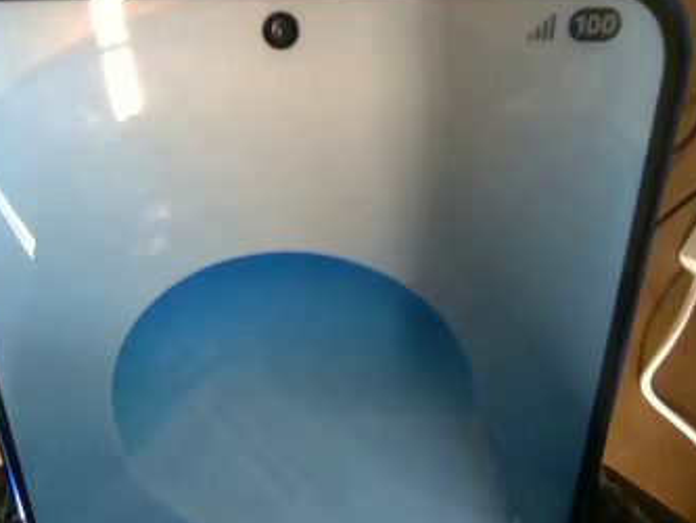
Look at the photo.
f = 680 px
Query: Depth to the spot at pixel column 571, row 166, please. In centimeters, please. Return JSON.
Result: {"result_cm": 7.2}
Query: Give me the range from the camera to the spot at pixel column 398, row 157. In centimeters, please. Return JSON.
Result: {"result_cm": 7.1}
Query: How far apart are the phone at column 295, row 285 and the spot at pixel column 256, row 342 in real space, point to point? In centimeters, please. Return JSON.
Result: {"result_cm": 0.9}
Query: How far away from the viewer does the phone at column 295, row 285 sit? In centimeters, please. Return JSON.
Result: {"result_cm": 7.6}
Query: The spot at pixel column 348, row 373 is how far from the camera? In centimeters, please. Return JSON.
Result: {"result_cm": 8.1}
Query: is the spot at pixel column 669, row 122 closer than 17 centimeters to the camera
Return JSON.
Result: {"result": true}
